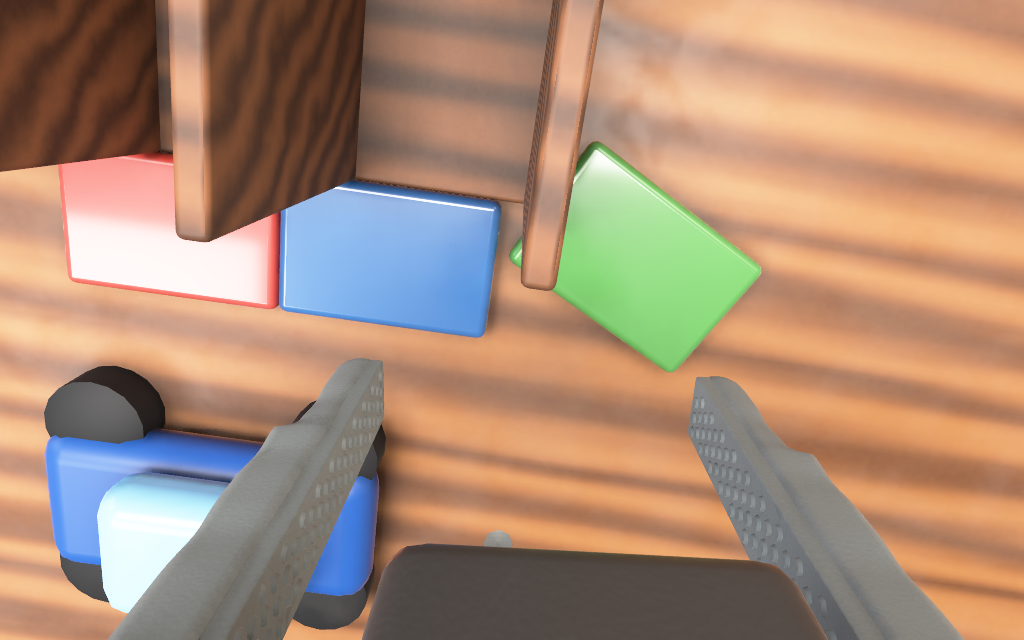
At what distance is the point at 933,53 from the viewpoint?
0.240m

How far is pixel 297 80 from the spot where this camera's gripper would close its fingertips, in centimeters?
10.9

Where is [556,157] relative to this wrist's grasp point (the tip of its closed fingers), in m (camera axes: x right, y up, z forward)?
(0.002, 0.054, -0.038)

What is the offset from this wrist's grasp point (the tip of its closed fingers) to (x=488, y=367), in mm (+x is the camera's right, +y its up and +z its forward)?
(-17, -1, 119)

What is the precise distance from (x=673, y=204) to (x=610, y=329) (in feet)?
0.189

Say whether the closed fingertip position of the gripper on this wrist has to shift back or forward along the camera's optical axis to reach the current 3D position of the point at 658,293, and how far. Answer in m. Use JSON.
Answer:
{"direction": "forward", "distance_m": 0.097}

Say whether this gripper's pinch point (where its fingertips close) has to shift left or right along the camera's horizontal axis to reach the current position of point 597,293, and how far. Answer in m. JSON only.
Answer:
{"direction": "right", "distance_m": 0.029}

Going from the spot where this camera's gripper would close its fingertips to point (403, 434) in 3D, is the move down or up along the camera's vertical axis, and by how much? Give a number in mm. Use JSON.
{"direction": "down", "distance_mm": 34}

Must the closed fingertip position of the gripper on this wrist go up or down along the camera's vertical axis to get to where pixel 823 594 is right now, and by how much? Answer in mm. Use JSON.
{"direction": "down", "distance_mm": 20}

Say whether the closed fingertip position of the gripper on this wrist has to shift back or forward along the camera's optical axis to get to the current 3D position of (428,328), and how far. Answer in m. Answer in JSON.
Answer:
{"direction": "forward", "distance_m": 0.104}

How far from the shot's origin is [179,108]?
12.8cm

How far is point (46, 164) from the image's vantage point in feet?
0.633

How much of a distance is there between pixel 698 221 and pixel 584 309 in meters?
0.058

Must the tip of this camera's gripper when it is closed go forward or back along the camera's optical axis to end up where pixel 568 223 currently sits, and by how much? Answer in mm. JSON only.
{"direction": "forward", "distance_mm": 88}

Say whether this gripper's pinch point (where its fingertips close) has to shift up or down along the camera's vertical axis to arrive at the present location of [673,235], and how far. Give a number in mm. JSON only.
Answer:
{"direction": "up", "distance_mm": 54}

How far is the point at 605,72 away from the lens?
0.245 m

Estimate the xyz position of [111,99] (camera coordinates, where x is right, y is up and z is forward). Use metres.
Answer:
(-0.138, 0.076, 0.218)

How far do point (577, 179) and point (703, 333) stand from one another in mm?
85

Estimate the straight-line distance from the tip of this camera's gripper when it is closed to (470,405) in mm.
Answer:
129

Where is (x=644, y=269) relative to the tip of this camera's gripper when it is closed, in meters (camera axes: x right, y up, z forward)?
(0.048, 0.041, 0.093)
